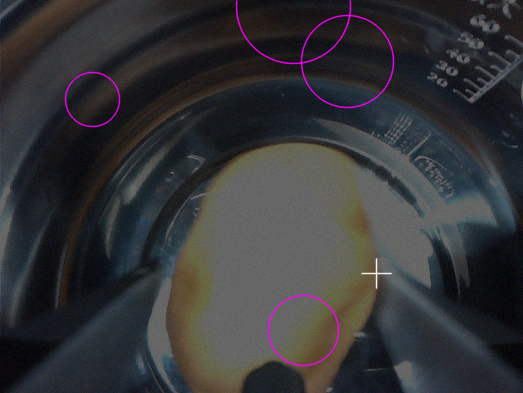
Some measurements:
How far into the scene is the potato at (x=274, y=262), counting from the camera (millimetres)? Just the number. 88
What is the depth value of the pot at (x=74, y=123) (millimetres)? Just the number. 128
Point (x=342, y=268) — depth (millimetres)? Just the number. 89
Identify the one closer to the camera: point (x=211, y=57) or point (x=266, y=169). point (x=266, y=169)
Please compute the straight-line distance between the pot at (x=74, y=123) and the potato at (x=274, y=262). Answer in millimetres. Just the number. 89
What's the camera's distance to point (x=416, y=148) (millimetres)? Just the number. 146
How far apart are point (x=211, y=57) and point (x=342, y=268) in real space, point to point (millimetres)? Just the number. 82
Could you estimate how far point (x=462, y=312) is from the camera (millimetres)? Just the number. 79
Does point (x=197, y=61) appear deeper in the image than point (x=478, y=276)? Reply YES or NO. NO
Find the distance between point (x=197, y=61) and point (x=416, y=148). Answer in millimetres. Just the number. 89
